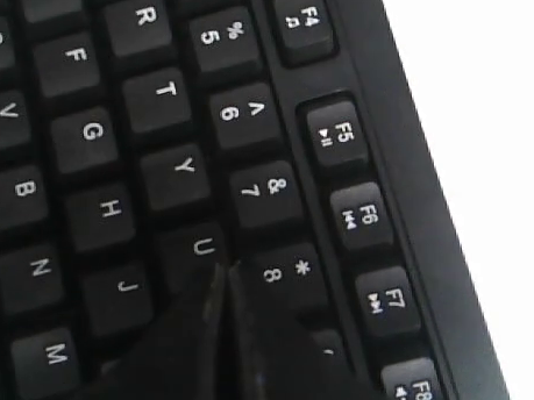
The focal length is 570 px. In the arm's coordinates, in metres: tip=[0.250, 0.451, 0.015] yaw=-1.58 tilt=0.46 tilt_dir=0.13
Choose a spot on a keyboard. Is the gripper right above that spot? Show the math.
Keyboard: at (120, 107)
Spot straight below the gripper: (227, 330)
Error right in the image ≈ -0.026 m
Error up in the image ≈ 0.051 m
Image right, in the arm's axes = (cos(yaw), sin(yaw)) = (cos(-1.58), sin(-1.58)) = (-0.009, -1.000)
Image up, in the arm's axes = (-sin(yaw), cos(yaw)) = (1.000, -0.009)
Move = error right * image right + error up * image up = -0.026 * (-0.009, -1.000) + 0.051 * (1.000, -0.009) = (0.051, 0.026) m
Target = tip + move = (0.250, 0.451) + (0.051, 0.026) = (0.301, 0.477) m
Distance to move = sqrt(0.051^2 + 0.026^2) = 0.057 m
Lined up (within 0.02 m)? 0.057 >= 0.02, so no
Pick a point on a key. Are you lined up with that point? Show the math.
Key: at (29, 272)
Spot straight below the gripper: (227, 330)
Error right in the image ≈ -0.045 m
Error up in the image ≈ 0.012 m
Image right, in the arm's axes = (cos(yaw), sin(yaw)) = (cos(-1.58), sin(-1.58)) = (-0.009, -1.000)
Image up, in the arm's axes = (-sin(yaw), cos(yaw)) = (1.000, -0.009)
Move = error right * image right + error up * image up = -0.045 * (-0.009, -1.000) + 0.012 * (1.000, -0.009) = (0.012, 0.045) m
Target = tip + move = (0.250, 0.451) + (0.012, 0.045) = (0.262, 0.496) m
Distance to move = sqrt(0.012^2 + 0.045^2) = 0.047 m
Lined up (within 0.02 m)? 0.047 >= 0.02, so no
